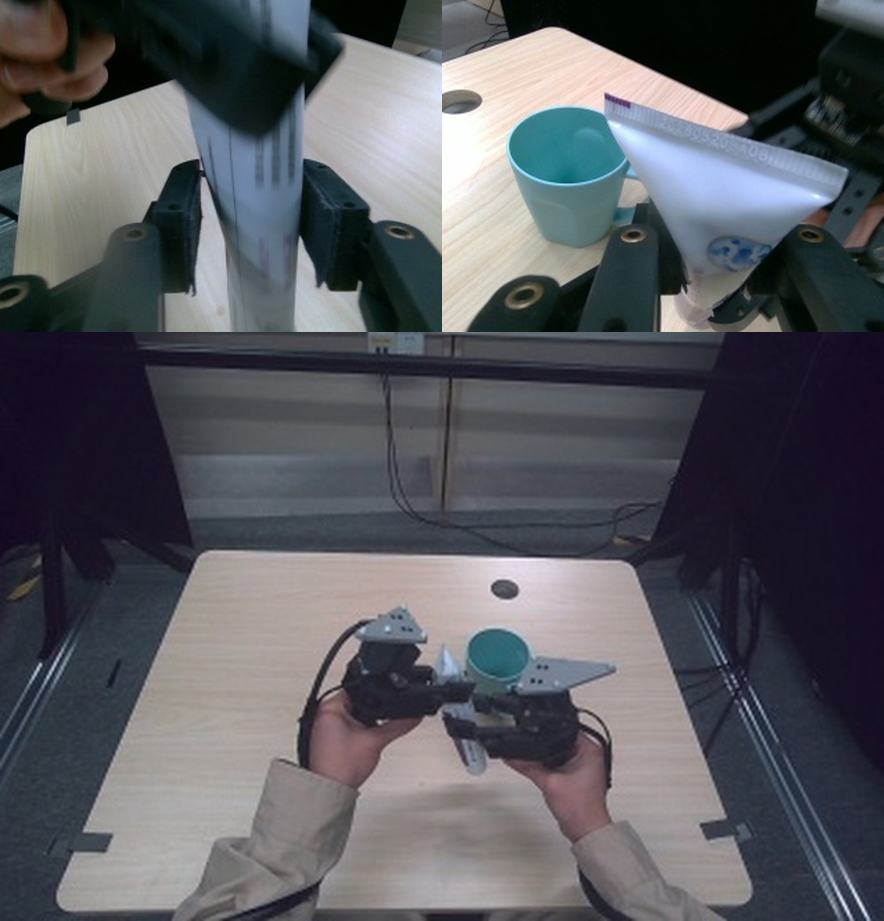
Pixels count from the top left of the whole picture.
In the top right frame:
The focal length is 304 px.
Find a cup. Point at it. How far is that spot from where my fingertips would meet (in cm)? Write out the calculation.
Where the fingertips would meet: pixel (703, 186), depth ≈ 11.2 cm
Cup: pixel (566, 189), depth ≈ 19.7 cm
Forward = object depth − fingertip depth = 19.7 − 11.2 = 8.5 cm
Right of the fingertips ≈ -8.1 cm
Down from the fingertips ≈ 0.8 cm
Total distance = √(forward² + right² + down²) = √(8.5² + (-8.1)² + 0.8²) = 11.8 cm
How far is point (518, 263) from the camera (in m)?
0.253
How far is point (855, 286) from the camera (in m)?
0.056
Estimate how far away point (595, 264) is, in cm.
26.6
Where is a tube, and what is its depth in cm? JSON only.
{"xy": [715, 184], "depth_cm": 6.3}
